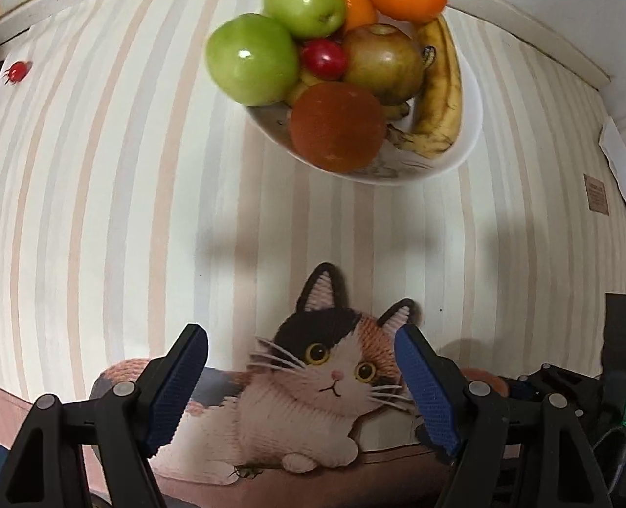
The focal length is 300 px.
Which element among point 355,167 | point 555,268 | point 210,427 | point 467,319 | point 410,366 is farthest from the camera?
point 555,268

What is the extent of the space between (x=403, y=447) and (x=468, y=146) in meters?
0.248

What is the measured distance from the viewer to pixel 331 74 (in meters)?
0.172

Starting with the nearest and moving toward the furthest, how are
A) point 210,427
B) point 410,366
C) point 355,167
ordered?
point 410,366
point 355,167
point 210,427

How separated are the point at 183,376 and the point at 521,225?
0.965 feet

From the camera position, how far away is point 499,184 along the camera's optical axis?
23.8 centimetres

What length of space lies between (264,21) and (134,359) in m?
0.243

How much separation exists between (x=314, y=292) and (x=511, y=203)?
0.673 feet

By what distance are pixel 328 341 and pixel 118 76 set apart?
11.53 inches

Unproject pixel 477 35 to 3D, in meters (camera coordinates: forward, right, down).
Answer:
(0.257, 0.210, -0.269)

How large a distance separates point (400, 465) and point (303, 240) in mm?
209

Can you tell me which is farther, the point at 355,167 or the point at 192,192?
the point at 192,192

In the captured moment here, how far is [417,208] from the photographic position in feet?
0.728

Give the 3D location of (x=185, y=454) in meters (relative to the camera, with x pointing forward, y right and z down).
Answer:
(0.182, -0.097, 0.158)

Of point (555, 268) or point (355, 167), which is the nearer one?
point (355, 167)

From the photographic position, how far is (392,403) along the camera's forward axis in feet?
0.680

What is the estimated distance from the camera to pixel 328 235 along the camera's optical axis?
21.1cm

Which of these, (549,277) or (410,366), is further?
(549,277)

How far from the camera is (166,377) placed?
77mm

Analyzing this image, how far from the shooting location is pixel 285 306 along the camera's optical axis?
203 millimetres

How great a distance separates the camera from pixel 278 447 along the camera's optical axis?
19.3 centimetres

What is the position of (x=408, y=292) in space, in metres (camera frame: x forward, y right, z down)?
(0.216, 0.072, 0.029)

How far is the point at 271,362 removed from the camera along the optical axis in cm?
19.8
